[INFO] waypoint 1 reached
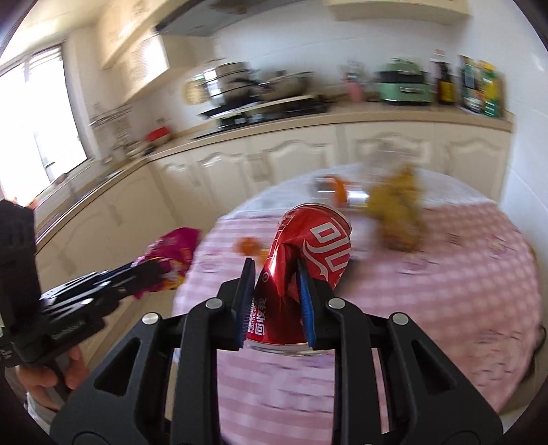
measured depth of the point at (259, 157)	37in
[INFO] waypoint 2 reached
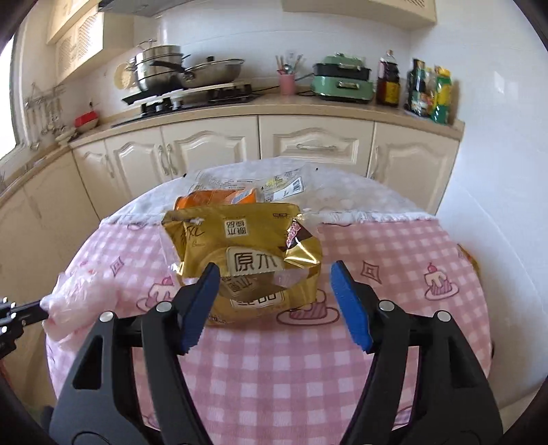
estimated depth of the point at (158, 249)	9in
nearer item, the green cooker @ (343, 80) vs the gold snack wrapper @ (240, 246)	the gold snack wrapper
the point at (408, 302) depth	6in
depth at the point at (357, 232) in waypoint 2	10in
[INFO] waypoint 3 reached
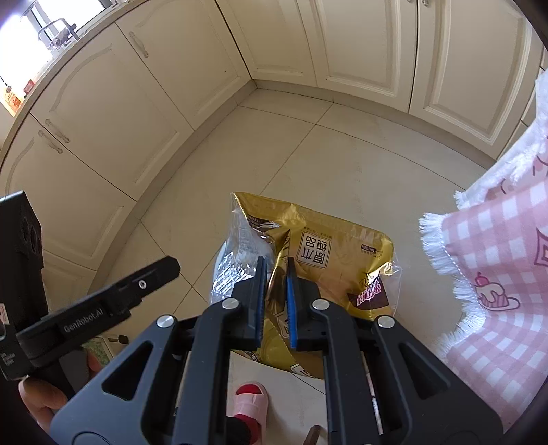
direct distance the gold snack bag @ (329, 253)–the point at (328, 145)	28in
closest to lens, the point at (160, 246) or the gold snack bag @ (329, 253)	the gold snack bag @ (329, 253)
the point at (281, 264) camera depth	5in
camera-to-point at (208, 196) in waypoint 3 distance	32in
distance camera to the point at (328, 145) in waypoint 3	30in
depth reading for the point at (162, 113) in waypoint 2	29in
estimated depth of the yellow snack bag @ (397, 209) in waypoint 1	8in
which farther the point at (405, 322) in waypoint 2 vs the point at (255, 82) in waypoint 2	the point at (255, 82) in waypoint 2
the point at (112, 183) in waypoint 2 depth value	36in
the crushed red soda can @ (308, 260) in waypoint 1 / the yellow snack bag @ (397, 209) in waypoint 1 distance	6in
